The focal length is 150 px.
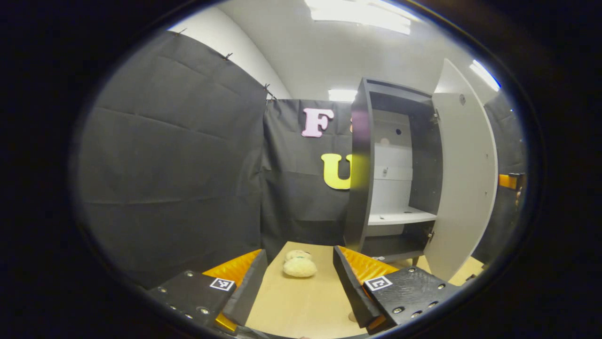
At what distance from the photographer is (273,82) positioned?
6.976 ft

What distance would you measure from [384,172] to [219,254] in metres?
1.073

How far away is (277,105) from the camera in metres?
1.303

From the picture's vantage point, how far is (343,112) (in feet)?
4.291

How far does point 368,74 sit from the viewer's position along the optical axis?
1973 millimetres

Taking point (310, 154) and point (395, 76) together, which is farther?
point (395, 76)

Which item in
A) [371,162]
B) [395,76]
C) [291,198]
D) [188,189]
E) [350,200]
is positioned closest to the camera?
[371,162]

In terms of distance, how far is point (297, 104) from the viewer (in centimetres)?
131.6

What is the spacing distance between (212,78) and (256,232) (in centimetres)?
123.0

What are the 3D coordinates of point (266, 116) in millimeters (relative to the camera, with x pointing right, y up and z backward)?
(-287, 551, -1231)

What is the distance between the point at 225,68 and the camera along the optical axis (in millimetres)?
700

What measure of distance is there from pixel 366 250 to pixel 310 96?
3.489m

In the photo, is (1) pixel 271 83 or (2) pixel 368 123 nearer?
(2) pixel 368 123

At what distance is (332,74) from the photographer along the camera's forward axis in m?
2.174

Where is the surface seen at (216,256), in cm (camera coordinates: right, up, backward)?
(-47.9, -56.3, -63.3)

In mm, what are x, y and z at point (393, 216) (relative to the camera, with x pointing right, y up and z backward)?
(384, -209, -496)

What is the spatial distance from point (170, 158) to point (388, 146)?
1068mm

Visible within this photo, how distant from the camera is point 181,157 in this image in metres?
0.523

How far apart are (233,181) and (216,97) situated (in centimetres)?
60.5

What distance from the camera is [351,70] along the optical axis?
1.965 metres

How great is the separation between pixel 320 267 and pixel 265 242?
23.53 inches

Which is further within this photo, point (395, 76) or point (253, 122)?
point (395, 76)

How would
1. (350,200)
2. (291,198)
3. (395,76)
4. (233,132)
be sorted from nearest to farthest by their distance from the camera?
(350,200) → (233,132) → (291,198) → (395,76)
